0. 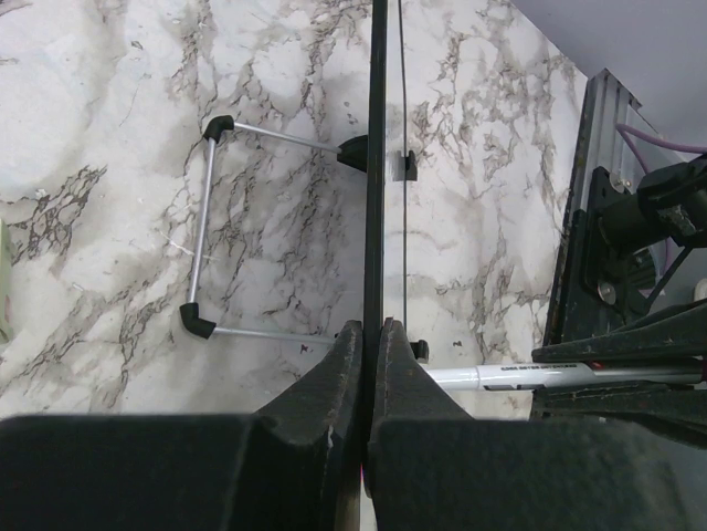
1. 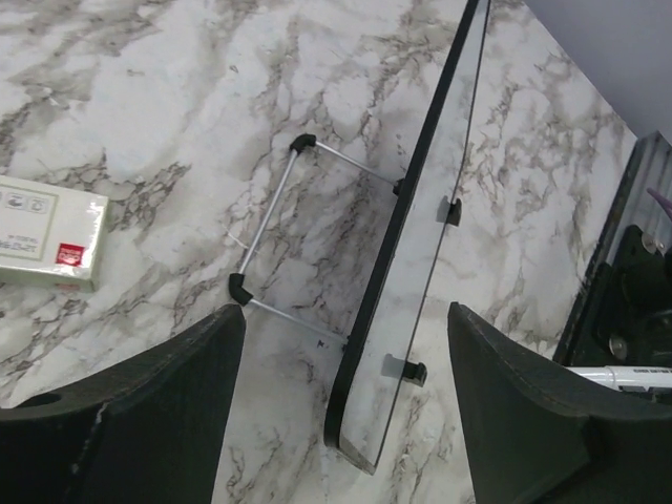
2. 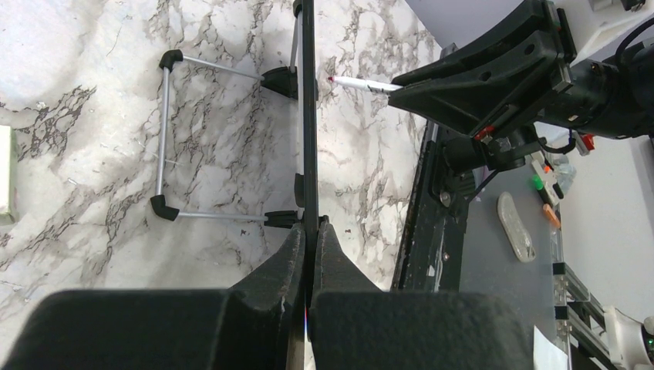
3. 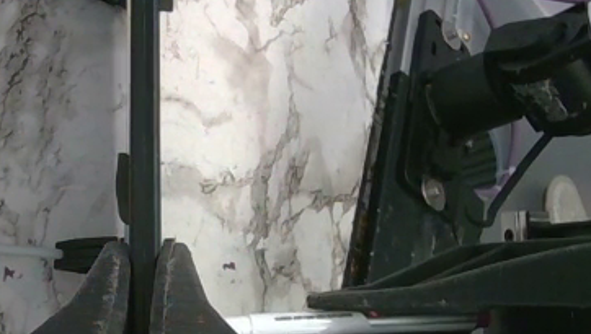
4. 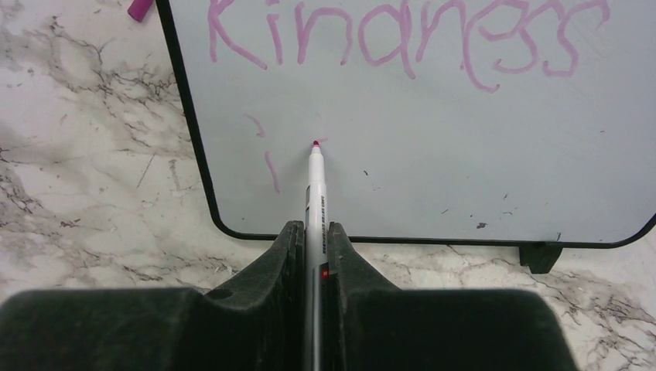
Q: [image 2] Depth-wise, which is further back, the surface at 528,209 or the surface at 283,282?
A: surface at 528,209
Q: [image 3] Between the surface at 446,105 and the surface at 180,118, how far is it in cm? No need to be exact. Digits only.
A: 27
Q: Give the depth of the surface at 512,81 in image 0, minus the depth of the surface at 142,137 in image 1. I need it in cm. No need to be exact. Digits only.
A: 23
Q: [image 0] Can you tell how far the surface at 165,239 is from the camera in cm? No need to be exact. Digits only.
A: 31
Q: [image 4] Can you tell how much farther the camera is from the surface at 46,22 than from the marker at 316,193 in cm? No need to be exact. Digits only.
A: 13
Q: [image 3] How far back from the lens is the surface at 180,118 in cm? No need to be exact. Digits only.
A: 41
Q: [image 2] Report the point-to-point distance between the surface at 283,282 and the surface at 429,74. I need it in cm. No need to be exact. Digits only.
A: 25
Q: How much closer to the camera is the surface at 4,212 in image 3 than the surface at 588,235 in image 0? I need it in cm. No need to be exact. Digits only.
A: 22
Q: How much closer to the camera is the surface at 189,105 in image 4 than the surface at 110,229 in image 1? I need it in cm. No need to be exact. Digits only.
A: 14
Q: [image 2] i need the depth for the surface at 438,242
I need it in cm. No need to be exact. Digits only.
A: 52
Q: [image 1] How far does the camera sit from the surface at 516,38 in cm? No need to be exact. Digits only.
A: 60
